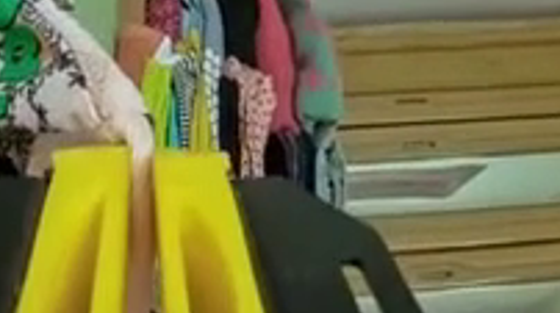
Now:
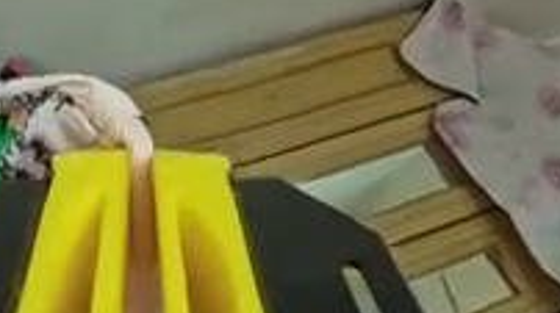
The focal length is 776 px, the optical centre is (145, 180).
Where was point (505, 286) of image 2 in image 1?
out of view
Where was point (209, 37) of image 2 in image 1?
out of view
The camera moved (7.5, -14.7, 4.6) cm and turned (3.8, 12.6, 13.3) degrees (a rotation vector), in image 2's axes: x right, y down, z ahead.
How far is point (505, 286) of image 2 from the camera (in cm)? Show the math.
Same point in image 1: out of view, so can't triangulate
Estimated depth ≈ 260.5 cm
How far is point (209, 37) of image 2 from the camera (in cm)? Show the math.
Same point in image 1: out of view, so can't triangulate
Estimated depth ≈ 292.4 cm
